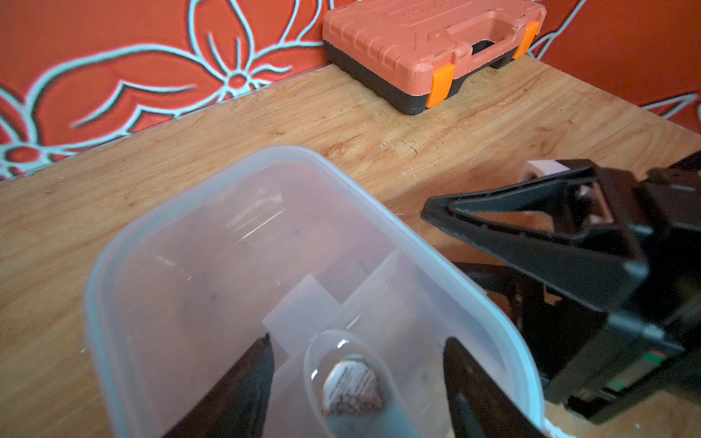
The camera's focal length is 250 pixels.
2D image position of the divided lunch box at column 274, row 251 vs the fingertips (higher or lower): Higher
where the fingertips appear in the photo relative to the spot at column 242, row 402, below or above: Above
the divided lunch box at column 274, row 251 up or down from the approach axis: Down
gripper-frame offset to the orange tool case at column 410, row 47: Right by 6.2cm, up by 11.7cm, forward by 25.7cm
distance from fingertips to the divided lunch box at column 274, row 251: 12.4cm
